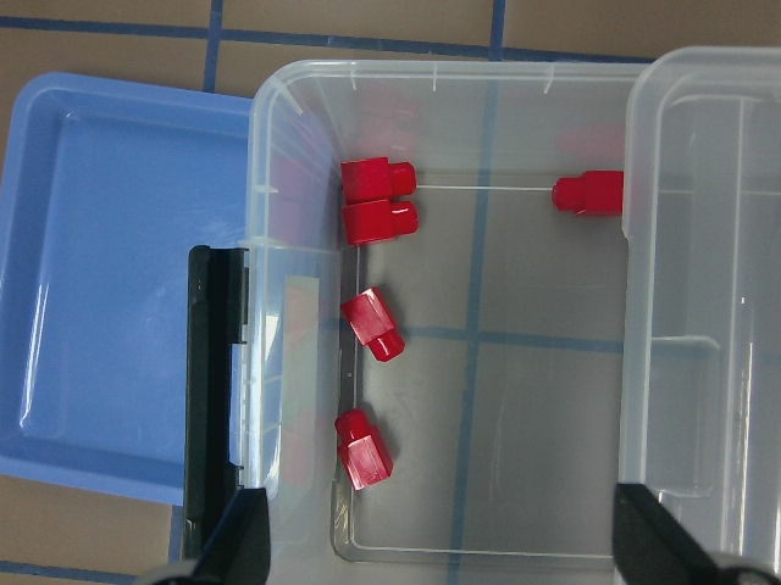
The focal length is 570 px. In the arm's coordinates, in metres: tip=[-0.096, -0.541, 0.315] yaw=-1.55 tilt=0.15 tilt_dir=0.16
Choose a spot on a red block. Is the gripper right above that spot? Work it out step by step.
Red block: at (361, 450)
Going straight down, the gripper lands at: (420, 375)
Offset right in the picture ≈ -0.047 m
Offset up in the picture ≈ -0.054 m
Picture right, in the arm's axes = (cos(yaw), sin(yaw)) = (cos(-1.55), sin(-1.55)) = (0.021, -1.000)
Picture up, in the arm's axes = (-sin(yaw), cos(yaw)) = (1.000, 0.021)
Move = offset right × picture right + offset up × picture up = -0.047 × (0.021, -1.000) + (-0.054) × (1.000, 0.021) = (-0.055, 0.046) m
Goal = tip + move = (-0.096, -0.541) + (-0.055, 0.046) = (-0.151, -0.495) m
Length of the move = √((-0.055)² + 0.046²) = 0.072 m
Lined up (within 0.02 m)? 0.072 ≥ 0.02, so no
